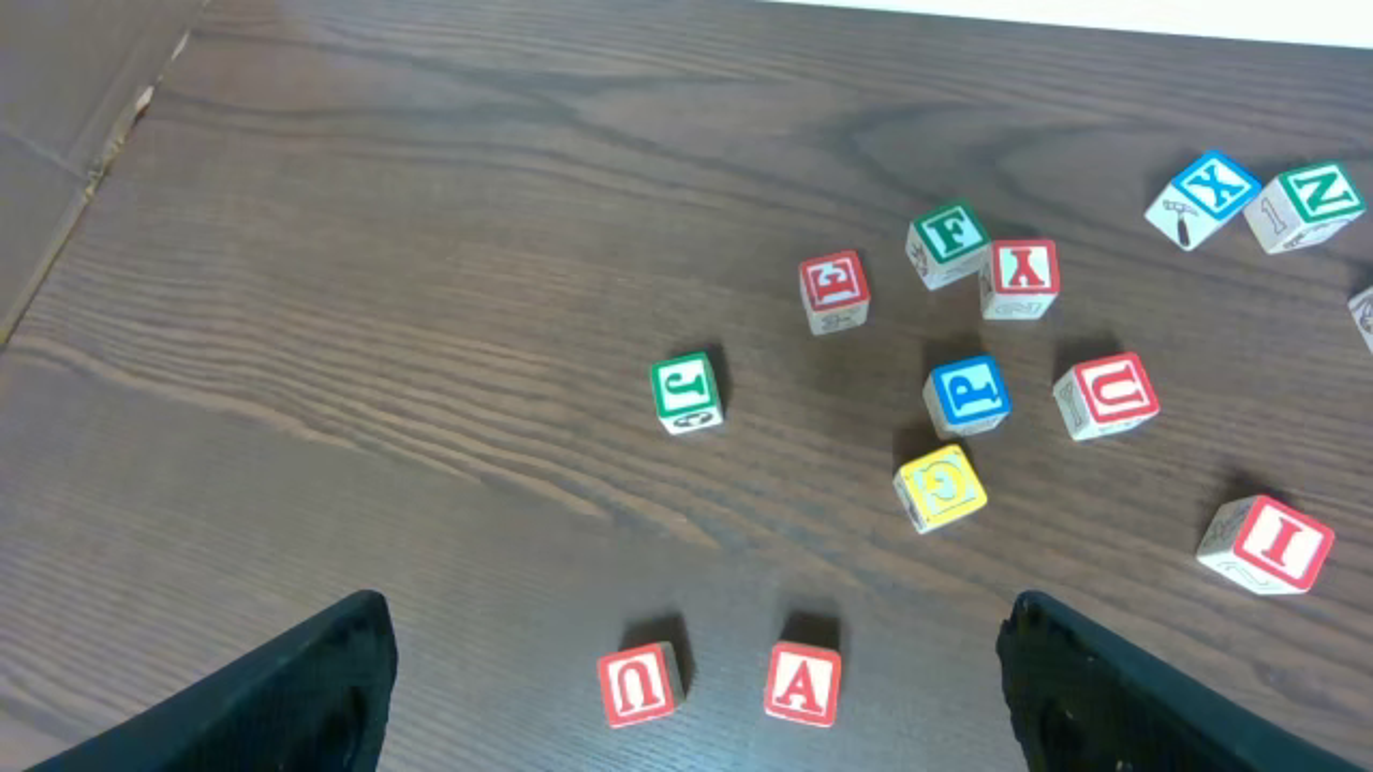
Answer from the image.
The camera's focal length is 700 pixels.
Is the cube seen at column 1213, row 189 sitting left or right of the picture block seen at column 837, row 297 in the photo? Format: JSON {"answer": "right"}
Does the picture block seen at column 837, row 297 have a width larger than 2 centimetres? Format: JSON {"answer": true}
